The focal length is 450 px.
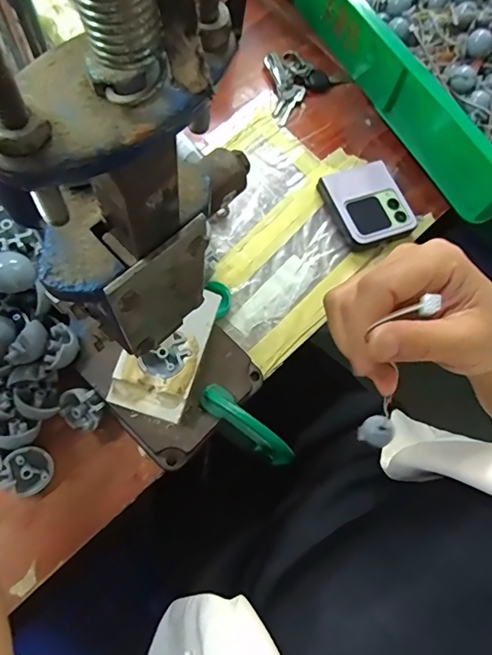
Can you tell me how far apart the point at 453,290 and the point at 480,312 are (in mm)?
17

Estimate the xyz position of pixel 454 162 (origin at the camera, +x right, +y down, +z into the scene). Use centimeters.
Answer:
(21.2, -16.8, 45.7)

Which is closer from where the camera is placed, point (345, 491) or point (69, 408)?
point (69, 408)

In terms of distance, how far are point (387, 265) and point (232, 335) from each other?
216 millimetres

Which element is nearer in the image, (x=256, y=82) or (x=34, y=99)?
(x=34, y=99)

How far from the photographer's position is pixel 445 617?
0.679ft

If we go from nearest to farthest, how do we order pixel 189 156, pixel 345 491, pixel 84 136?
pixel 84 136
pixel 189 156
pixel 345 491

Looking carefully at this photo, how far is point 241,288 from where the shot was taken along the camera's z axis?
431mm

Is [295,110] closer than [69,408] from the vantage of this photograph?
No

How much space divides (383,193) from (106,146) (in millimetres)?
412

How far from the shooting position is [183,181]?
0.624ft

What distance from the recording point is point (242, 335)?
1.365ft

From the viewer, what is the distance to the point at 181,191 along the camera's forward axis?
0.616 ft

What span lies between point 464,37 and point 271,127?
21.9cm

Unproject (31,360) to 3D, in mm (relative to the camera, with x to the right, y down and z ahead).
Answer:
(-166, 26, 348)

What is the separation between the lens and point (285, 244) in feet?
1.500

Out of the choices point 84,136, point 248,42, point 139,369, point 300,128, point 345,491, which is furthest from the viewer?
point 248,42

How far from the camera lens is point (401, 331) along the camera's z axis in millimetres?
203

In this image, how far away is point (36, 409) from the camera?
0.347 meters

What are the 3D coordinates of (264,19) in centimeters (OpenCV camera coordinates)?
(2.3, -39.6, 57.7)

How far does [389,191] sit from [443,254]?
27.9 centimetres

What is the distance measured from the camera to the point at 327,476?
44.7 cm

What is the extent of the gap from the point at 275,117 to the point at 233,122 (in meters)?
0.049
